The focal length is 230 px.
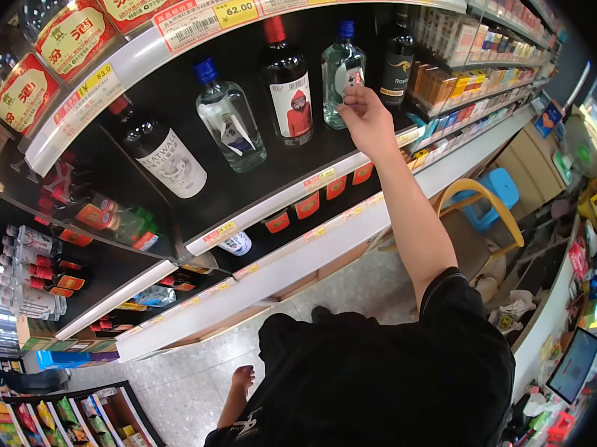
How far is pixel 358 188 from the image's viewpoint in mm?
770

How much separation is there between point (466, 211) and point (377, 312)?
3.054ft

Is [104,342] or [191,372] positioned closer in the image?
[104,342]

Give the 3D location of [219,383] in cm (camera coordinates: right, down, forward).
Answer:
(-49.6, 103.6, 114.6)

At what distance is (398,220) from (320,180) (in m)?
0.156

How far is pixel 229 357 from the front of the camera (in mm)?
1268

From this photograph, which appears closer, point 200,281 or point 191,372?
point 200,281

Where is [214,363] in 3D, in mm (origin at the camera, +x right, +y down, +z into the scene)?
(-567, 960, 1270)

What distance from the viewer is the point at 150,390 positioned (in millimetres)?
1160

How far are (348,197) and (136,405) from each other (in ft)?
7.164

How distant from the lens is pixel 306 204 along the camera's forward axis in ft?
1.948

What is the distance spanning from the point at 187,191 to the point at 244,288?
389 millimetres

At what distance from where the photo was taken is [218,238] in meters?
0.394

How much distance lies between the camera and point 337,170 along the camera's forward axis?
1.342 ft

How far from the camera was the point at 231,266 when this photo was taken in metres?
0.655

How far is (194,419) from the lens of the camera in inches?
41.68

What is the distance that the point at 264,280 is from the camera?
2.205ft

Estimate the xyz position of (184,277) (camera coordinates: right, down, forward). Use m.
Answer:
(-0.332, 0.157, 0.598)

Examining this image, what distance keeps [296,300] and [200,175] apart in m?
1.203

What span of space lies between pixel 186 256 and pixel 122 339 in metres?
0.529
